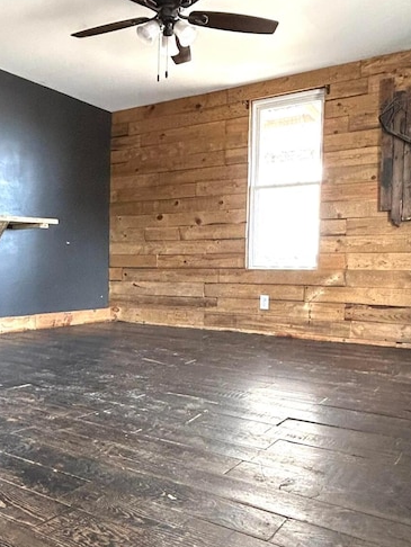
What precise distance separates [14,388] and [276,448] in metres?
1.39

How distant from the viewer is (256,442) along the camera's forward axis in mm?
1700

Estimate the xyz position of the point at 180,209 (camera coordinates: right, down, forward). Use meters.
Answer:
(-0.26, -0.65, 4.97)

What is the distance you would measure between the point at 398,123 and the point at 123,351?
9.22 feet

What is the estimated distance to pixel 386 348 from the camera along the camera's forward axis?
3.80 meters

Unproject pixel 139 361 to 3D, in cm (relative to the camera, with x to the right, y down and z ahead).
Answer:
(-44, 59, 309)

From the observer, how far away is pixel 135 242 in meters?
5.27

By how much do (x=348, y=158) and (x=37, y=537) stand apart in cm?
378

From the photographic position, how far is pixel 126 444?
5.38ft

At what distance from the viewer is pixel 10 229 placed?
4.33 metres

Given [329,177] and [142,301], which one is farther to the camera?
[142,301]

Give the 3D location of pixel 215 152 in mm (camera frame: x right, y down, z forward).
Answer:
(96, -1191, 4769)

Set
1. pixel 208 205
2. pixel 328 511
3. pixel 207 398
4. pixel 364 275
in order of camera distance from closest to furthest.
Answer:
pixel 328 511 < pixel 207 398 < pixel 364 275 < pixel 208 205

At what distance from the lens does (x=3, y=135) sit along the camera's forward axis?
428 cm

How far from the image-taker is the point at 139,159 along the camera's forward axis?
206 inches

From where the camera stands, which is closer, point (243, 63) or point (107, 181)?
point (243, 63)

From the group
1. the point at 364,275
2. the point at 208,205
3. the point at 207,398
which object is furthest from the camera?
the point at 208,205

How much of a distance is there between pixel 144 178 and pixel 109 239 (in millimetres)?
815

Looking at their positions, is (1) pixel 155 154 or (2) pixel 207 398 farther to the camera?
(1) pixel 155 154

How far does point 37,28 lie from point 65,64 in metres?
0.66

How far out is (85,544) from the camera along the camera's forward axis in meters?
1.03

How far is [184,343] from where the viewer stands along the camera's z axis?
3.85 metres

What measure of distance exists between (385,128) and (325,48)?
787mm
